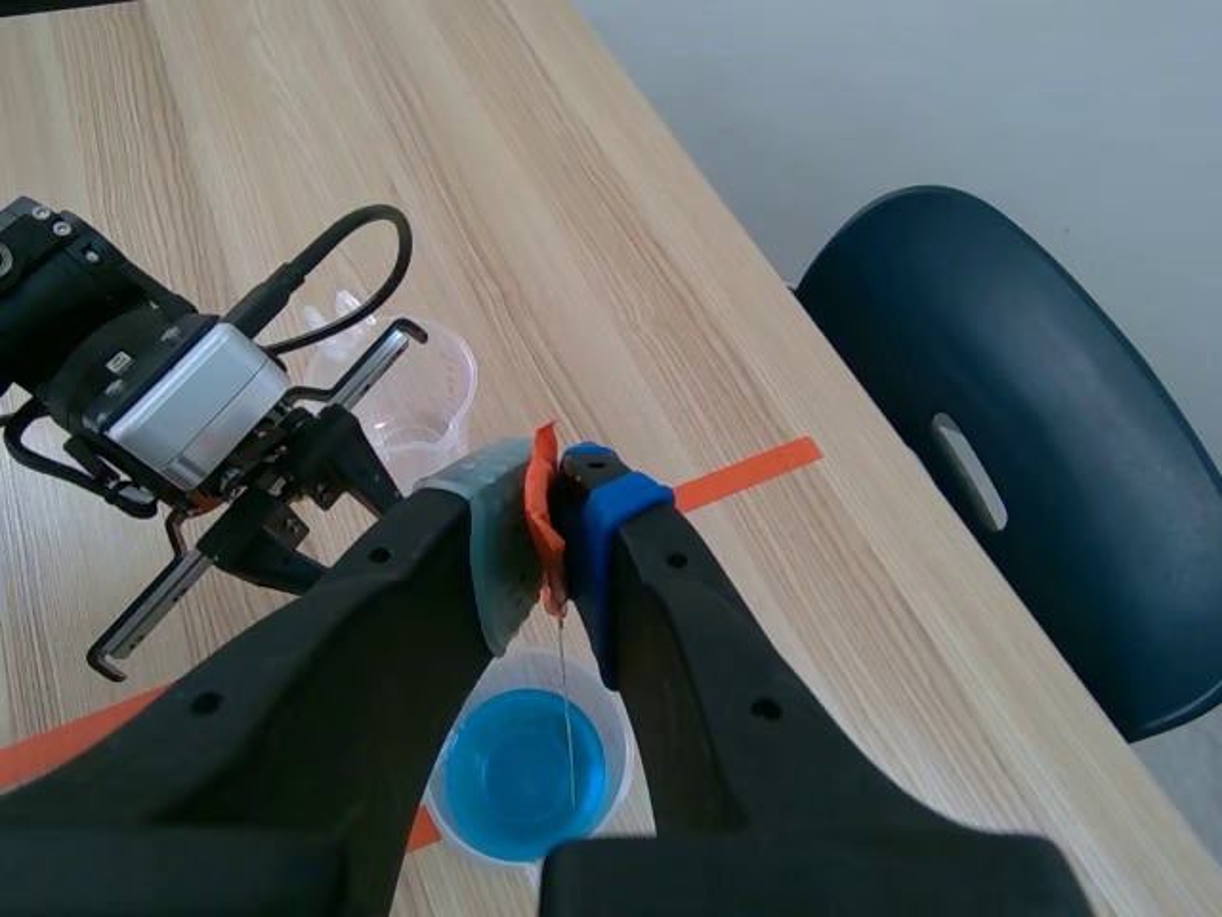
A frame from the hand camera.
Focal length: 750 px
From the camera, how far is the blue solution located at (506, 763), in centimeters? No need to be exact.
38 cm from the camera.

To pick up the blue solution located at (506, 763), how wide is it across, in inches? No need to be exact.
Looks like 3 in.

